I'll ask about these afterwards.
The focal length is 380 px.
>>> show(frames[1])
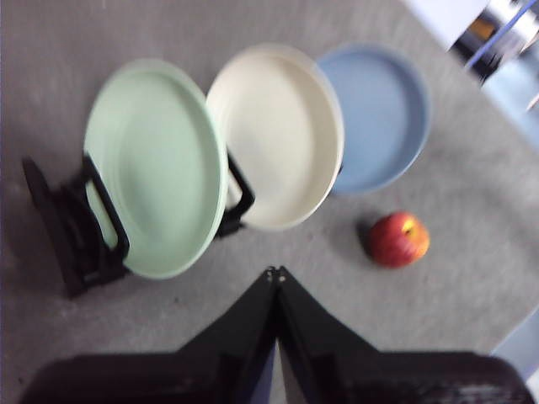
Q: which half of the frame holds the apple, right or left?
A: right
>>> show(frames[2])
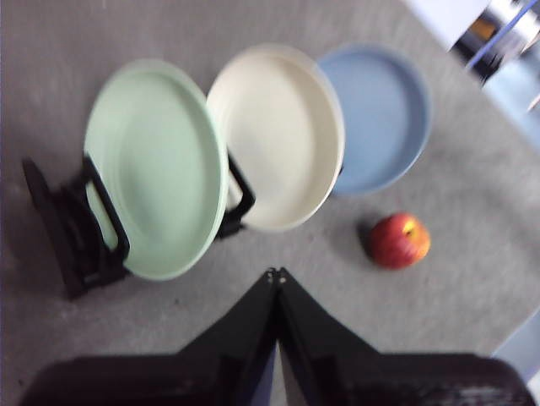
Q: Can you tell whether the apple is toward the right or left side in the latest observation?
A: right
